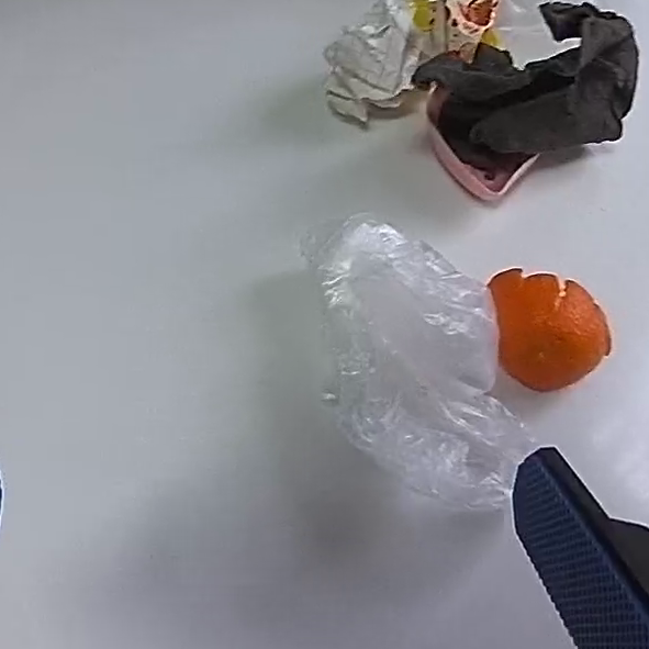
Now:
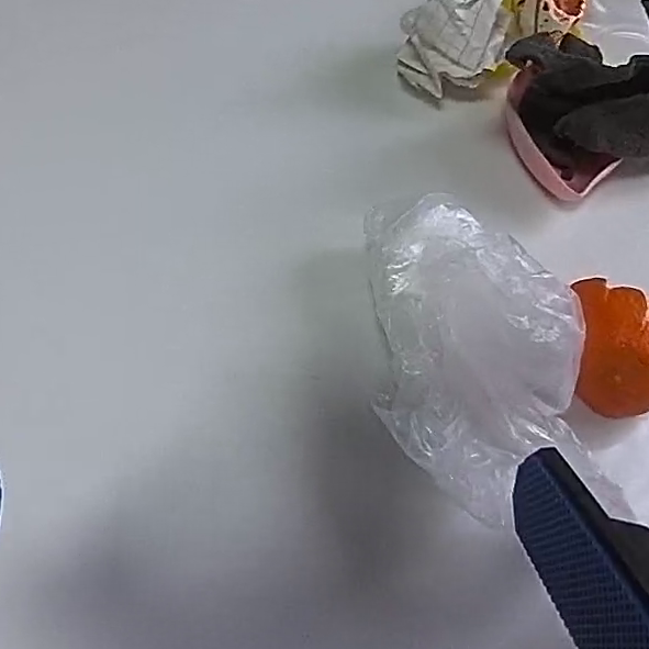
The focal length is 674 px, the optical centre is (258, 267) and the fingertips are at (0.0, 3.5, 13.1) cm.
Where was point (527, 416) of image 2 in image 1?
[459, 399]
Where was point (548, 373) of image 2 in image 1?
[469, 360]
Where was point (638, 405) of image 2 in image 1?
[564, 378]
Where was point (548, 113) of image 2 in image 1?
[463, 122]
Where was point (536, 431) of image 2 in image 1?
[470, 410]
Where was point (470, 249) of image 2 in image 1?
[389, 261]
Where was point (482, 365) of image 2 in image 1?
[411, 359]
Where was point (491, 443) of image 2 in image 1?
[427, 425]
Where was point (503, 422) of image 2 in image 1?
[437, 407]
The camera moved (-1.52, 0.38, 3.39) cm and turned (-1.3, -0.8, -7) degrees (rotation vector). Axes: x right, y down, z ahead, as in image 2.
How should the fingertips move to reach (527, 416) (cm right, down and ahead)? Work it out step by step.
In image 1: (459, 399)
Lens distortion: too large to triangulate
Depth ≈ 18.6 cm
Right of the camera ≈ 8.0 cm
Down from the camera ≈ 4.4 cm
Offset = (right, down, depth) − fingertips = (8.0, 4.4, 18.6) − (0.0, 3.5, 13.1) = (8.0, 0.9, 5.5) cm
Is that point where the fingertips would close? no
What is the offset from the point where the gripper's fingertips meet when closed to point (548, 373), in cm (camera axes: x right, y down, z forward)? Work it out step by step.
In image 1: (469, 360)
Lens distortion: too large to triangulate
Depth ≈ 18.2 cm
Right of the camera ≈ 8.4 cm
Down from the camera ≈ 3.1 cm
Offset = (right, down, depth) − fingertips = (8.4, 3.1, 18.2) − (0.0, 3.5, 13.1) = (8.4, -0.4, 5.1) cm
Is that point where the fingertips would close? no
